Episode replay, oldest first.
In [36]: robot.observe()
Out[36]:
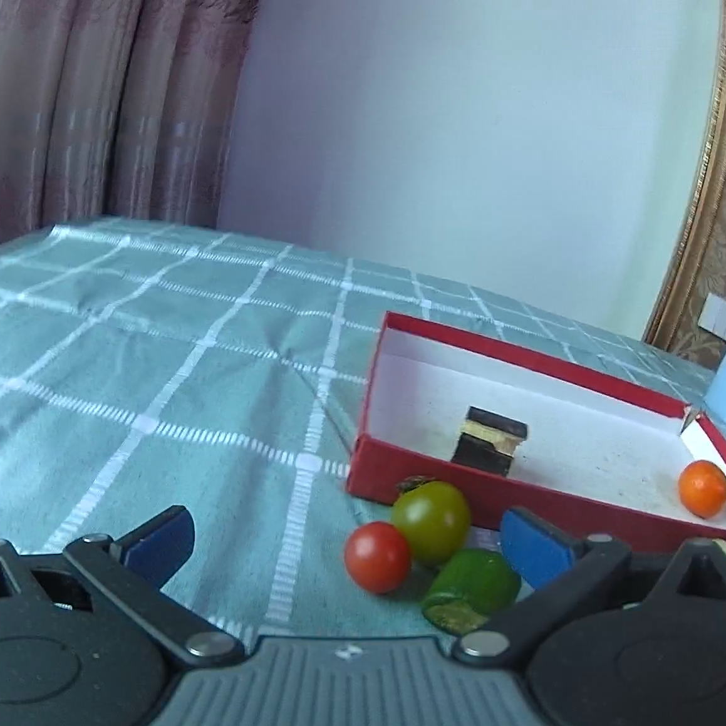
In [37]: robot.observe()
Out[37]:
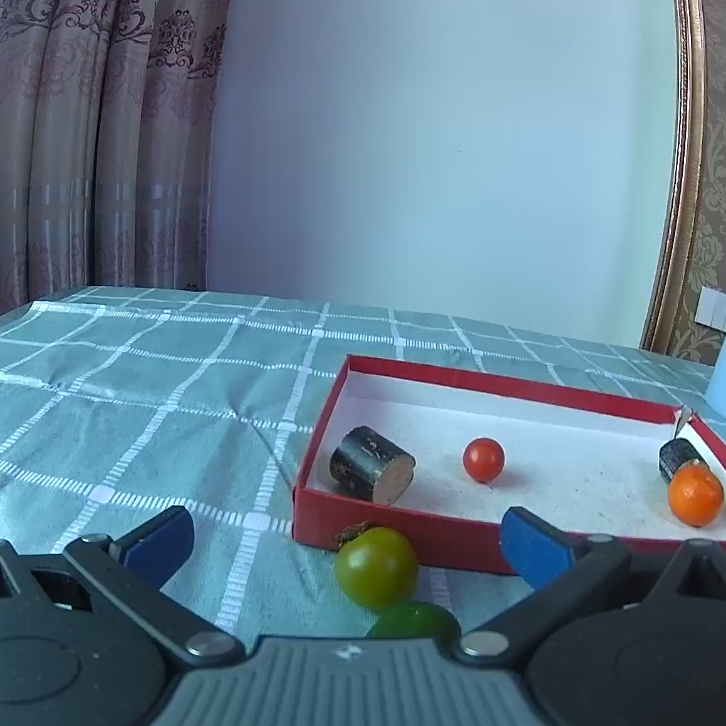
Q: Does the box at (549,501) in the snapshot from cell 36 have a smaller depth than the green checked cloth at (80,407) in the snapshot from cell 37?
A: yep
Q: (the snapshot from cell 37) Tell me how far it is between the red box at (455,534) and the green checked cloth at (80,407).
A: approximately 10.7 inches
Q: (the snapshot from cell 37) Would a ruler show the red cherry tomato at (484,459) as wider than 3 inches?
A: nope
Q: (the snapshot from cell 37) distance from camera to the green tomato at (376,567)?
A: approximately 6.8 inches
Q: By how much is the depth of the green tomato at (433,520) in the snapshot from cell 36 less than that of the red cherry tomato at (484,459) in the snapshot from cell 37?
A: 3.6 inches
